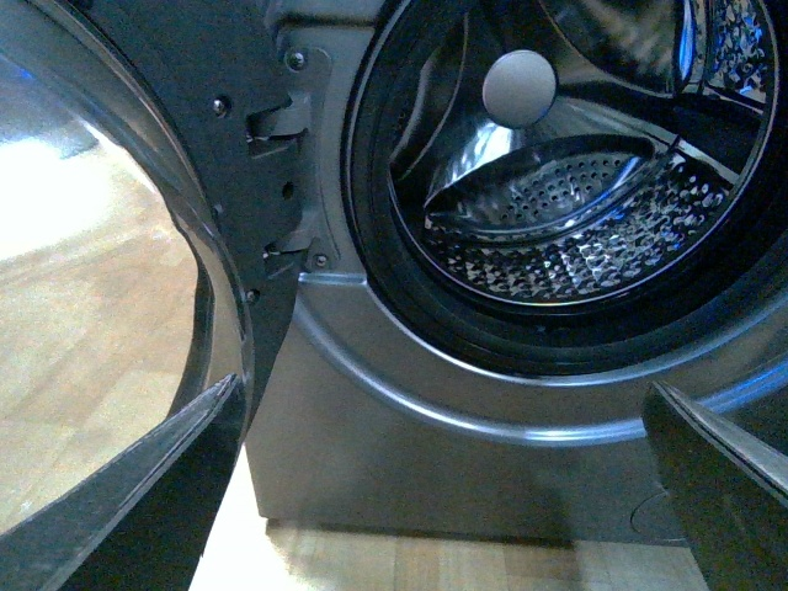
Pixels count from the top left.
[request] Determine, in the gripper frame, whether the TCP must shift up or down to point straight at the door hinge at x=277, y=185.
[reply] Down
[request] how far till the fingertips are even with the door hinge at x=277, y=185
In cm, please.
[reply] 23.7cm
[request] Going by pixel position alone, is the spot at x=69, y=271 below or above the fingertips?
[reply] Above
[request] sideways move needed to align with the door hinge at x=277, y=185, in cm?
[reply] Left 8.5cm
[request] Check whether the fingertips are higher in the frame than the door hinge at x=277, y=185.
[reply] No
